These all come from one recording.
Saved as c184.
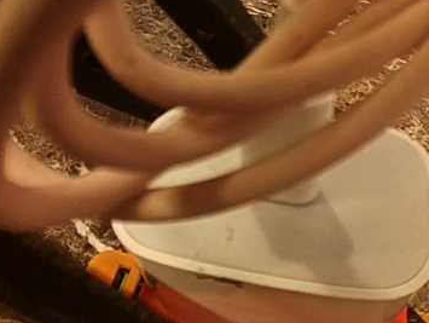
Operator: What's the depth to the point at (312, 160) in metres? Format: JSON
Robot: {"answer_m": 0.049}
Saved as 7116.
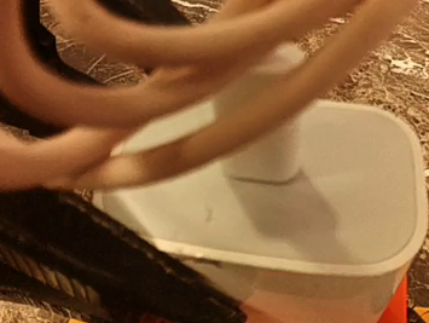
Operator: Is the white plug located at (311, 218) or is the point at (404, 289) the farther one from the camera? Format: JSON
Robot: {"answer": "point at (404, 289)"}
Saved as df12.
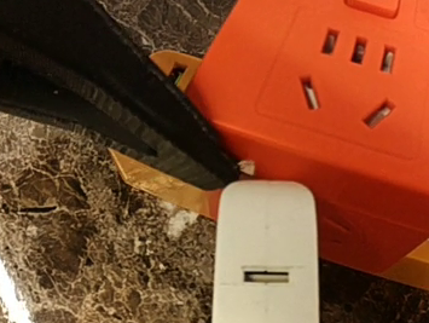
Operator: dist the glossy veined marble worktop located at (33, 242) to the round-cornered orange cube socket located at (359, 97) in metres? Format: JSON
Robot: {"answer_m": 0.140}
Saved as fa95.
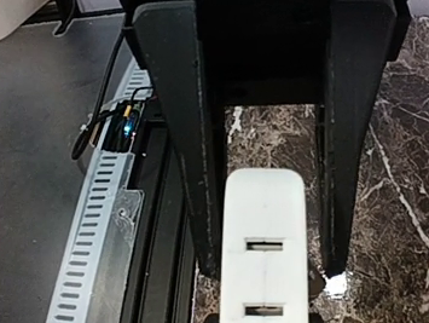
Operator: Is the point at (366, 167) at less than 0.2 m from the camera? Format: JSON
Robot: {"answer": false}
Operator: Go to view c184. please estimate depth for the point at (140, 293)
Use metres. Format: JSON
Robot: {"answer_m": 0.087}
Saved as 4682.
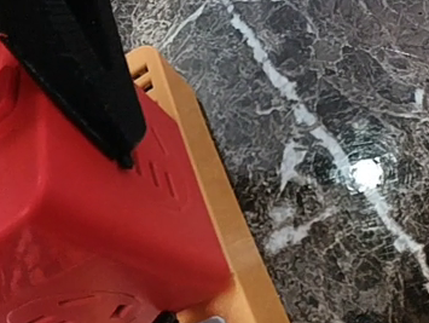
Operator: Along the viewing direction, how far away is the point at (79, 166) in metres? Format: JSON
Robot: {"answer_m": 0.065}
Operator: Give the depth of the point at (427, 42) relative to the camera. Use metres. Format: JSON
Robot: {"answer_m": 0.153}
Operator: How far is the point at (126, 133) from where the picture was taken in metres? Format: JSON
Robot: {"answer_m": 0.076}
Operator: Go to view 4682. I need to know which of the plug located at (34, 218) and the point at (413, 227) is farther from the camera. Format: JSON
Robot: {"answer": "point at (413, 227)"}
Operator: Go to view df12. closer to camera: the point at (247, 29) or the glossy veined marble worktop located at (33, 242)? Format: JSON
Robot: {"answer": "point at (247, 29)"}
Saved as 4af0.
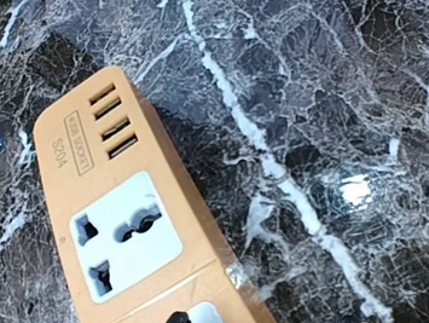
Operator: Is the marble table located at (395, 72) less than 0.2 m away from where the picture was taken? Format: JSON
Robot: {"answer": true}
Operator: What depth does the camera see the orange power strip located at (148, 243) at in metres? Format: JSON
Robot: {"answer_m": 0.122}
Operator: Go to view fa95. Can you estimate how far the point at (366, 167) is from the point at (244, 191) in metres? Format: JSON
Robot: {"answer_m": 0.351}
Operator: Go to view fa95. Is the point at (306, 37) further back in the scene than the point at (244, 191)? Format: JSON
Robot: {"answer": true}
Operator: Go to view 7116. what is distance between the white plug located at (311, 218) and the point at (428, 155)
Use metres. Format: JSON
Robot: {"answer_m": 0.215}
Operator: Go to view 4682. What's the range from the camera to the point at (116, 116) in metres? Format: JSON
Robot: {"answer_m": 0.074}
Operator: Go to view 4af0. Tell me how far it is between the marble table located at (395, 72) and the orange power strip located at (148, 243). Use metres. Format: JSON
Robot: {"answer_m": 0.118}
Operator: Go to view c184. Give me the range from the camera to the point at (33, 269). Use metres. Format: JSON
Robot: {"answer_m": 0.040}
